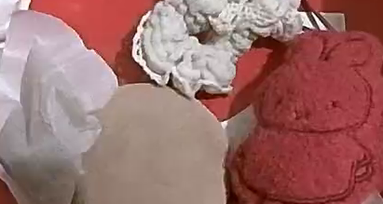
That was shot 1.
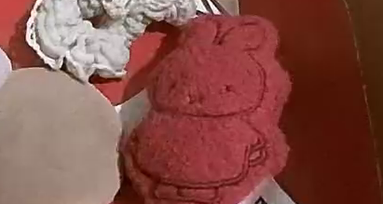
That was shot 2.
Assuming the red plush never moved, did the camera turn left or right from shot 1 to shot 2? right
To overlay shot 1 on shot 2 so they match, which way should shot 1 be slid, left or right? left
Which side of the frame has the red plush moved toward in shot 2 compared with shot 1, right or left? left
